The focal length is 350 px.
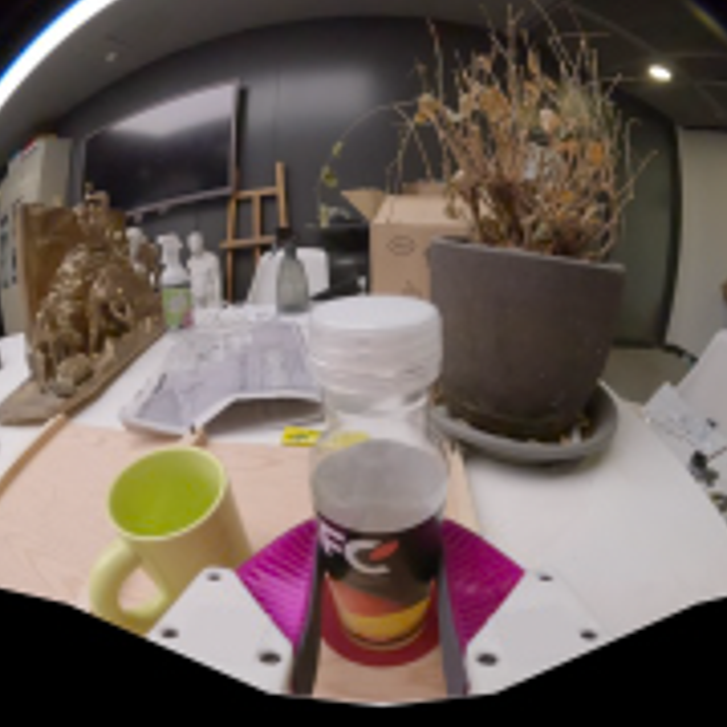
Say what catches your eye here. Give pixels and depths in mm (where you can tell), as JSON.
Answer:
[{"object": "can", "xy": [379, 546], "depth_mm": 97}, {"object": "large grey pot", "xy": [530, 331], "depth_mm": 283}, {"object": "green mug", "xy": [160, 530]}]

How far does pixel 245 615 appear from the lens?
0.072 m

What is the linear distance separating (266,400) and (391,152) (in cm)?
213.5

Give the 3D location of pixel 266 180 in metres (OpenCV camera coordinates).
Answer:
(-0.662, -1.225, 2.085)

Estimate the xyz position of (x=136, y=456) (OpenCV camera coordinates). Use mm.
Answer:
(-260, 101, 331)

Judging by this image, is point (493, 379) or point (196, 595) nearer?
point (196, 595)

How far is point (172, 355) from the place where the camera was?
578mm

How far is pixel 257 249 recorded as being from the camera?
2276 mm

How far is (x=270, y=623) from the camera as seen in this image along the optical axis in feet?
0.229

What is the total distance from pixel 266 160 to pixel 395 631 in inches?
98.62

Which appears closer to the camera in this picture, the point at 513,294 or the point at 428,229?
the point at 513,294

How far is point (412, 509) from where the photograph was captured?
0.317 ft

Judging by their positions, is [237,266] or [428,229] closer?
[428,229]

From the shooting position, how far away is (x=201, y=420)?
37.5 cm

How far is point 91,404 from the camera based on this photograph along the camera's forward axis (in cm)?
44.4

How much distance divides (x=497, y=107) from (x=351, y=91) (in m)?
2.110

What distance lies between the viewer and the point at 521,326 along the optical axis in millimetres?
285

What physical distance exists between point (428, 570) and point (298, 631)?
59 millimetres
